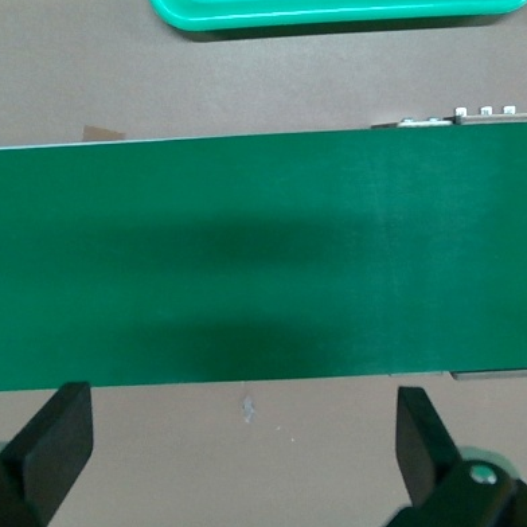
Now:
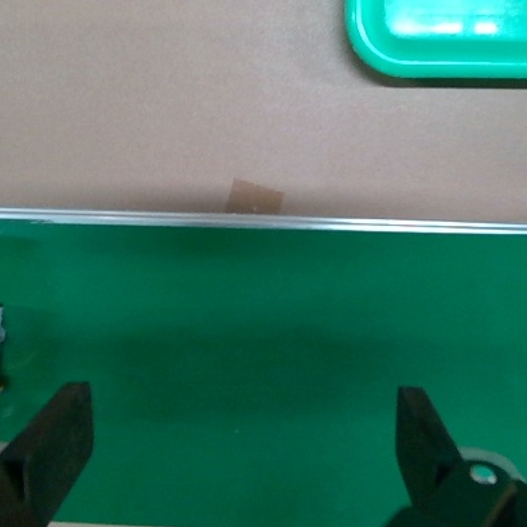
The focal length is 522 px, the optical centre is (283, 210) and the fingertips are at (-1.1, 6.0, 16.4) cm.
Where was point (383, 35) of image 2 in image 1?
[179, 0]
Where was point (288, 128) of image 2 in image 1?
[121, 81]
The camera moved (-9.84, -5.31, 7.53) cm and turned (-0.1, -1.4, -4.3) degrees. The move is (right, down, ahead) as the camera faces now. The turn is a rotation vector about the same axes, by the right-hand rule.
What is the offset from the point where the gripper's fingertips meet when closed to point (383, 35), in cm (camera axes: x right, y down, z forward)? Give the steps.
Same point in image 1: (179, 0)
Lens distortion: small
With the camera's turn undone = (179, 0) rotated by (0.1, 1.4, 4.3) degrees = (208, -7)
Parallax in x = 208 − 383 = -175 px
Pixels from centre = 208 − 283 = -75 px
Depth = (focal length × move right − pixels from centre × move ahead) / parallax = (522 × (-9.84) − (-75) × 7.53) / (-175) = (-5136.48 − (-564.75)) / (-175) = -4571.73 / (-175) = 26.1 cm
Right of the camera = (x − centre x) × depth / focal length = (383 − 283) × 26.1 / 522 = 5.0 cm
Down from the camera = (y − centre y) × depth / focal length = (35 − 210) × 26.1 / 522 = -8.8 cm
From the fingertips = (right, down, depth) − fingertips = (5.0, -8.8, 26.1) − (-1.1, 6.0, 16.4) = (6.1, -14.8, 9.7) cm
Between the fingers? no
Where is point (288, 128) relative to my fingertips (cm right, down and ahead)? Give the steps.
Same point in image 1: (121, 81)
Lens distortion: small
With the camera's turn undone = (121, 81) rotated by (0.1, 1.4, 4.3) degrees = (145, 70)
Parallax in x = 145 − 288 = -143 px
Pixels from centre = 145 − 283 = -138 px
Depth = (focal length × move right − pixels from centre × move ahead) / parallax = (522 × (-9.84) − (-138) × 7.53) / (-143) = (-5136.48 − (-1039.14)) / (-143) = -4097.34 / (-143) = 28.7 cm
Right of the camera = (x − centre x) × depth / focal length = (288 − 283) × 28.7 / 522 = 0.3 cm
Down from the camera = (y − centre y) × depth / focal length = (128 − 210) × 28.7 / 522 = -4.5 cm
From the fingertips = (right, down, depth) − fingertips = (0.3, -4.5, 28.7) − (-1.1, 6.0, 16.4) = (1.4, -10.5, 12.3) cm
Between the fingers? no
